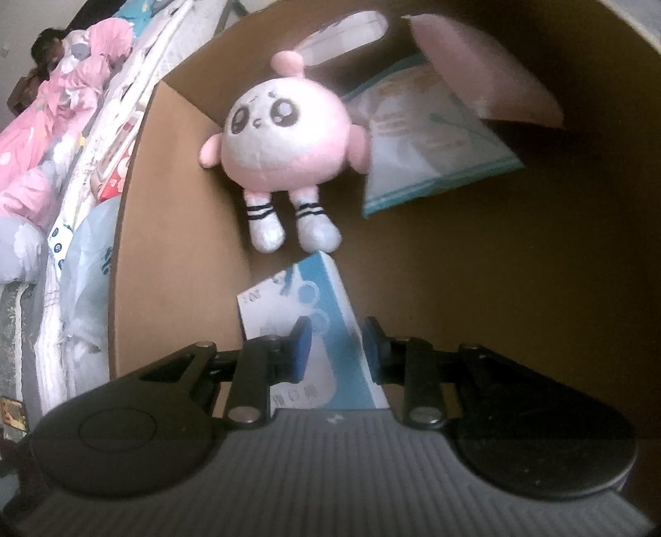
- The pink pack near (483, 79) and the point at (225, 182): how much farther off is the second one? Use m. No need to be exact.
- 0.10 metres.
- If I drew a straight line from the pink pack near (483, 79) to the pink plush toy near (285, 145), how long would it be? Use m. No need to be exact.
- 0.12 metres.
- I'd like the distance from the camera to the teal-edged pack near (430, 136). Use m. No need to be exact.
- 0.17 metres.
- What's the z-distance of the pink plush toy near (285, 145) from the camera? Use m. No need to be exact.
- 0.18 metres.
- Measure the straight-line distance from the teal-edged pack near (430, 136) to the point at (305, 178). Use m. No need to be exact.
- 0.08 metres.
